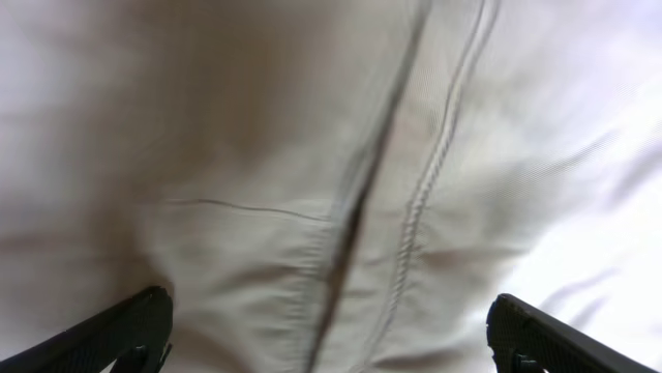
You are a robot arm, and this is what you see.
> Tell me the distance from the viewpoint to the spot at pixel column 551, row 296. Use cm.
15.2 centimeters.
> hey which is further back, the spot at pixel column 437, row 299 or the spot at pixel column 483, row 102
The spot at pixel column 437, row 299.
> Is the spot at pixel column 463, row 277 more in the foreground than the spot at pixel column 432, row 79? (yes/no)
No.
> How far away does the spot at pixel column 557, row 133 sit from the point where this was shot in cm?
12.8 centimeters.
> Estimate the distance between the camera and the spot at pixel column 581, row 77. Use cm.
12.2 centimeters.
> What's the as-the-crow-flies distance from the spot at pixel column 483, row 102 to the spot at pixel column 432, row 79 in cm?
2.1 centimeters.
